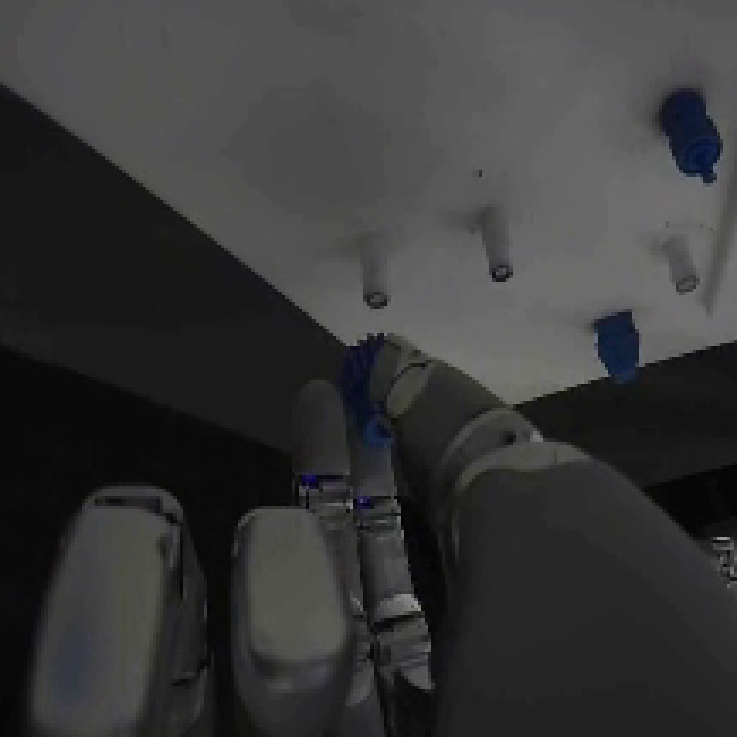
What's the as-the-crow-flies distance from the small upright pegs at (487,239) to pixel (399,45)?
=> about 6 cm
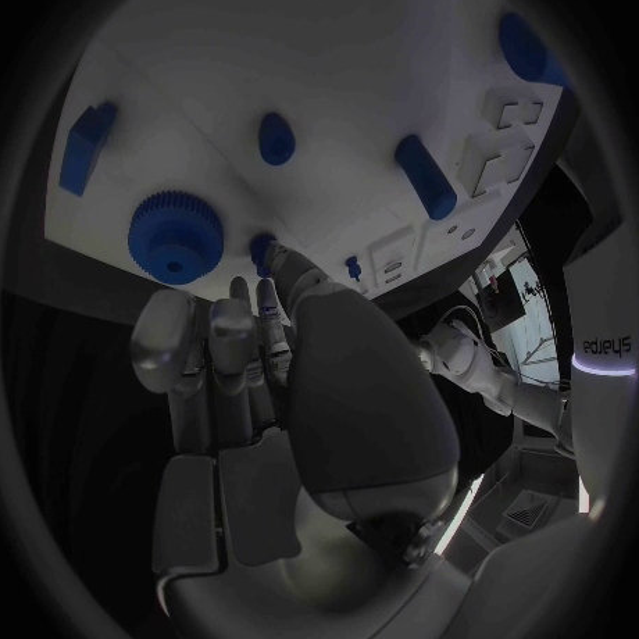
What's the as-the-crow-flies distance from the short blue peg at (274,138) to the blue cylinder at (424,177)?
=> about 7 cm
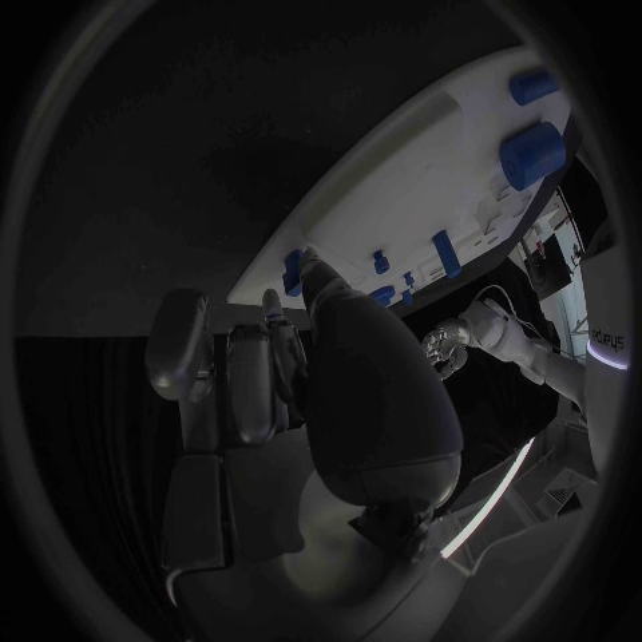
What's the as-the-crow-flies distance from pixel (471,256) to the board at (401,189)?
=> about 30 cm
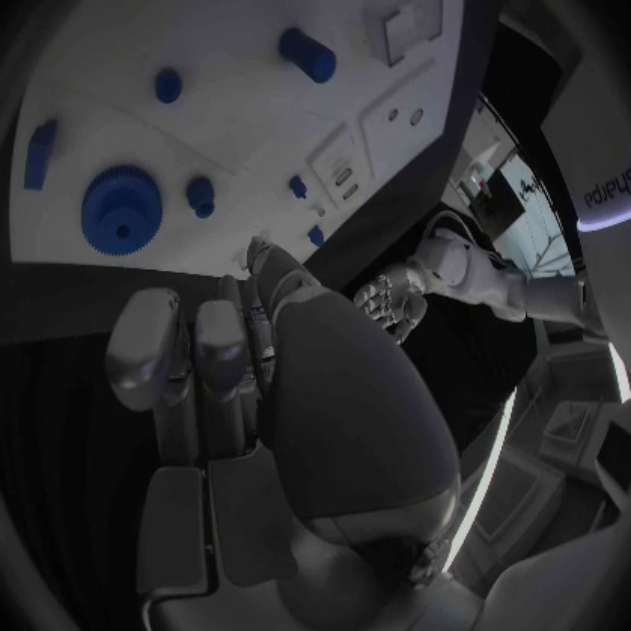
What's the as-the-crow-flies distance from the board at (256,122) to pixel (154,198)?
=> about 8 cm
